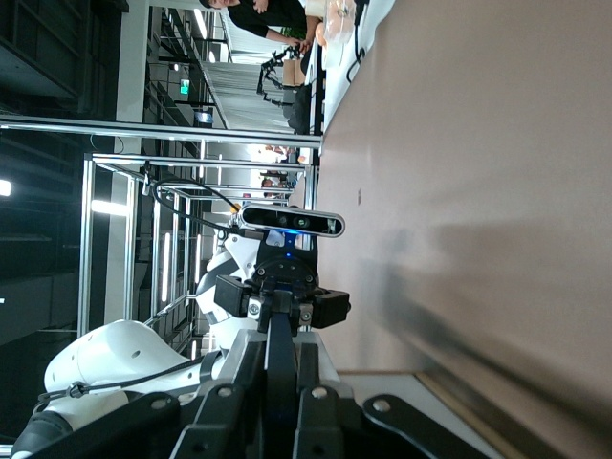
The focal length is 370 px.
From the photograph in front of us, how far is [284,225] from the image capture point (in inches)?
12.03

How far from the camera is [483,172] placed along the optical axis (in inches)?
11.48

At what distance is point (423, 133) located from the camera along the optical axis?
0.42 meters

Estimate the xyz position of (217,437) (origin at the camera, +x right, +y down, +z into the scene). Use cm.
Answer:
(-2.2, 5.1, 9.0)

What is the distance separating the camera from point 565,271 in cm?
20.5

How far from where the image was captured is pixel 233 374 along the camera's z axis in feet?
0.45

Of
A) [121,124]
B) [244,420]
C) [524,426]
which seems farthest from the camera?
[121,124]

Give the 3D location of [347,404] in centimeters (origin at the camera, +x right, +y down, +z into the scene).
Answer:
(1.3, 5.6, 11.8)

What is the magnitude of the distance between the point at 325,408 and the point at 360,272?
0.57 meters

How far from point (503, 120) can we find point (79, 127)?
4.529ft

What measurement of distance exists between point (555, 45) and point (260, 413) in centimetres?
25.8

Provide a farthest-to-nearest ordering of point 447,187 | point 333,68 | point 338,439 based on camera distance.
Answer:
point 333,68
point 447,187
point 338,439

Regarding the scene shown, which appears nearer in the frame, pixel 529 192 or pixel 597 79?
pixel 597 79

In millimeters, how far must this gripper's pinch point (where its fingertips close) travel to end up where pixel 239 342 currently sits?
22

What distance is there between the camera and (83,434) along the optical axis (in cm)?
9.6

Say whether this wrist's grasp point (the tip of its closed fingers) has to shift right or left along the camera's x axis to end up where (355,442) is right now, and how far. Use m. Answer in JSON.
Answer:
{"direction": "right", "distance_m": 0.024}

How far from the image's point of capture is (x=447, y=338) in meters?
0.34

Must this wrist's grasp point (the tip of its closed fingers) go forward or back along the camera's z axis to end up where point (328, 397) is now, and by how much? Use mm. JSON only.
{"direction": "back", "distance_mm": 48}

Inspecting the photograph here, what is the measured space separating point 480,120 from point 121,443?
31.4 cm

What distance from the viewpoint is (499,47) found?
277mm

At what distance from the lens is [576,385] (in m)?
0.19

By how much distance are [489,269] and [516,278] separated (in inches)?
1.30

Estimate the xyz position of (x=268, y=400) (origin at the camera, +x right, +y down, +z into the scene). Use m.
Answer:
(-0.014, 0.057, 0.125)

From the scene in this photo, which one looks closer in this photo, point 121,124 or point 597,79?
point 597,79

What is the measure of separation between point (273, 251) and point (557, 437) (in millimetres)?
222

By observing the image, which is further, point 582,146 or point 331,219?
point 331,219

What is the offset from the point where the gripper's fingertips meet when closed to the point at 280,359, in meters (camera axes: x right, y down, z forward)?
(0.000, -0.010, -0.021)
